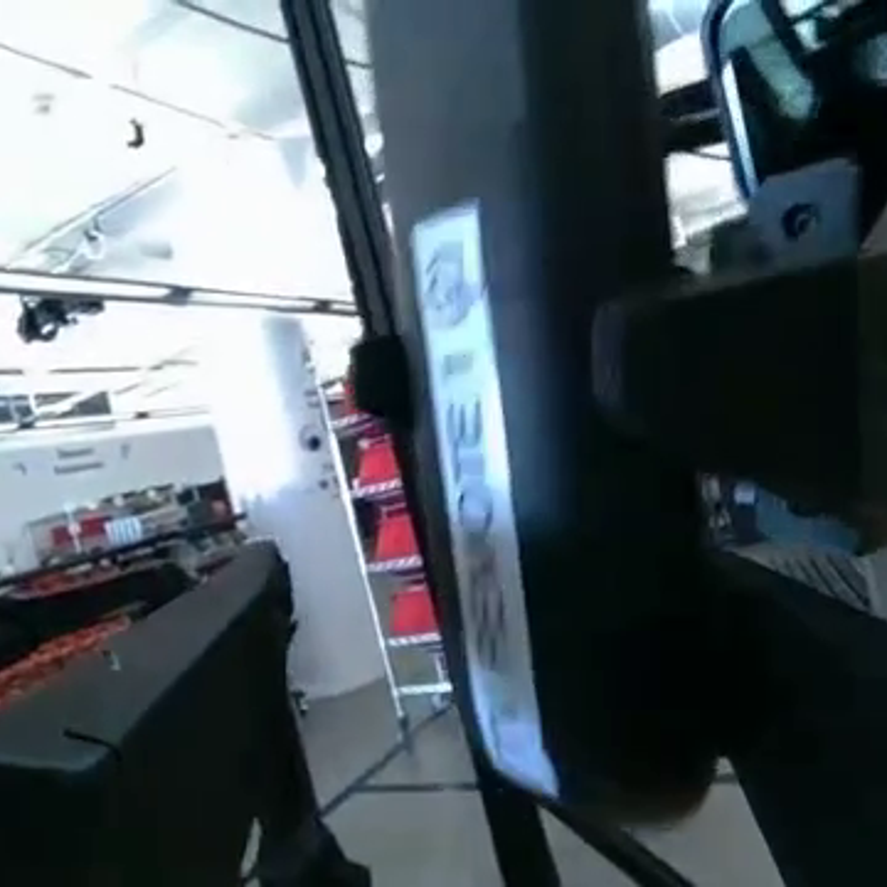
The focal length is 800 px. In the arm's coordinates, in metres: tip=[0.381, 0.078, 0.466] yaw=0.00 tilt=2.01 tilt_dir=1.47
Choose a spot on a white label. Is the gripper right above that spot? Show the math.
White label: pixel (449, 250)
Where the gripper would land: (503, 618)
Offset right in the picture: about 0.002 m
Offset up in the picture: about -0.013 m (measured parallel to the ground, though from here the point appears above the landing spot)
Picture right, in the arm's axes = (cos(yaw), sin(yaw)) = (cos(0.00), sin(0.00)) = (1.000, 0.000)
Picture up, in the arm's axes = (-sin(yaw), cos(yaw)) = (0.000, 1.000)
Move = offset right * picture right + offset up * picture up = 0.002 * (1.000, 0.000) + (-0.013) * (0.000, 1.000) = (0.002, -0.013) m
Goal = tip + move = (0.381, 0.078) + (0.002, -0.013) = (0.383, 0.065) m
Distance to move = sqrt(0.002^2 + (-0.013)^2) = 0.013 m
Lined up (within 0.02 m)? 0.013 < 0.02, so yes
